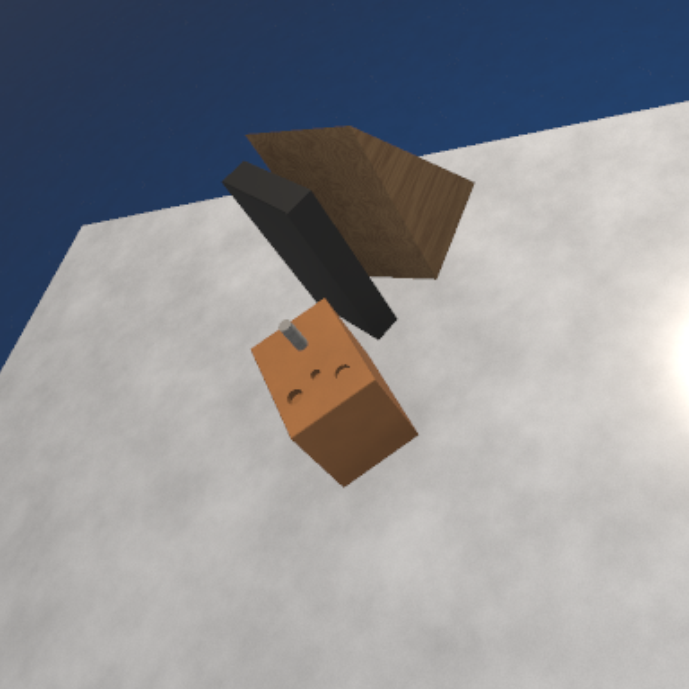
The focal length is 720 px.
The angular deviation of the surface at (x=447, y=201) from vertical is 0 deg.
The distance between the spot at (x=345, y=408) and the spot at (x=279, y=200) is 0.131 metres.
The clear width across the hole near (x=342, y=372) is 0.010 metres.
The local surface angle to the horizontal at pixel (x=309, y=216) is 90 deg.
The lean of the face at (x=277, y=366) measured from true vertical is 90 deg.
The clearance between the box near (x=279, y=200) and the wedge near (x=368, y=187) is 0.010 metres.
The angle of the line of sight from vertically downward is 45 deg.
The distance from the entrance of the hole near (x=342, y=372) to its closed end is 0.003 metres.
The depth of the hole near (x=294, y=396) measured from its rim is 0.005 metres.
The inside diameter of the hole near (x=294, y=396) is 0.011 metres.
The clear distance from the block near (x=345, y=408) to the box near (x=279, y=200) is 0.013 metres.
